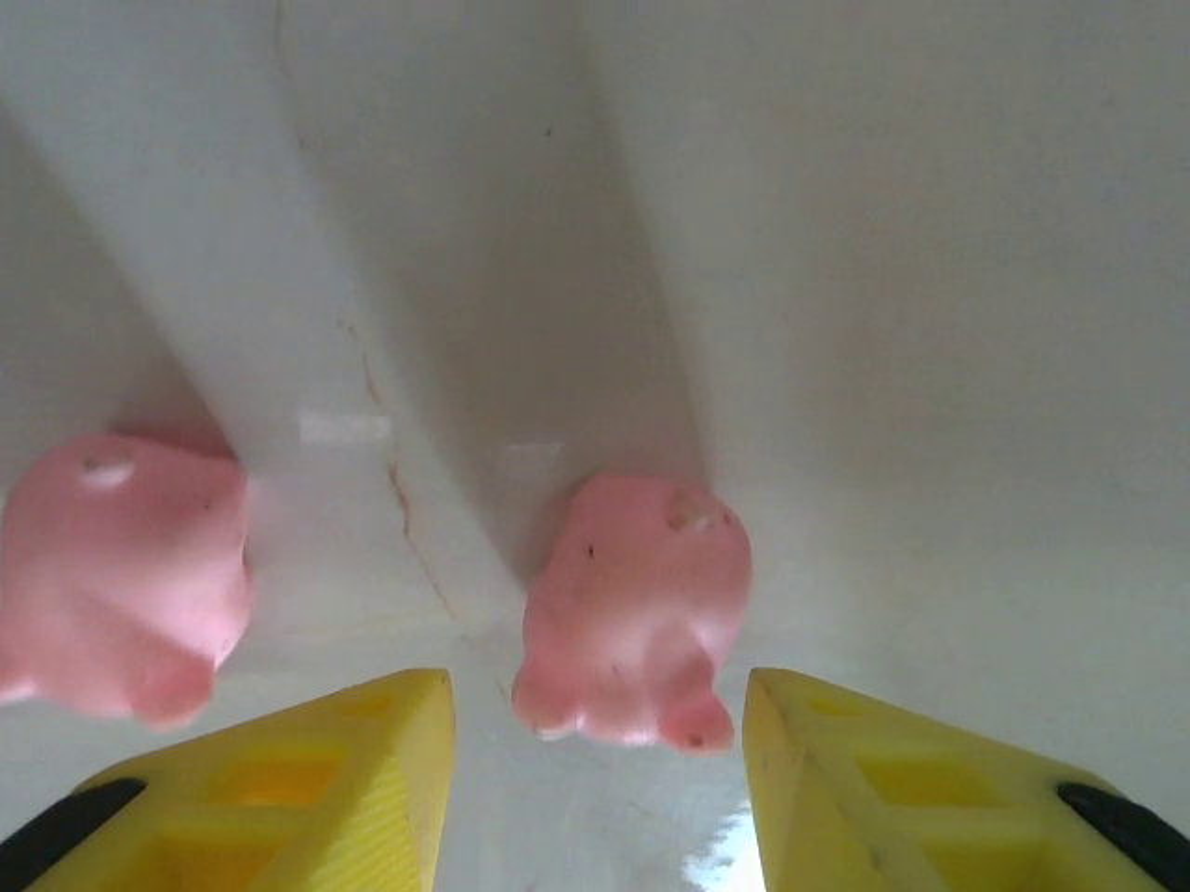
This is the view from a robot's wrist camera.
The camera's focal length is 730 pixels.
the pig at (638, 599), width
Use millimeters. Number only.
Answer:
31
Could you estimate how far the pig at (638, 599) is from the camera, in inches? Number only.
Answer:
3.8
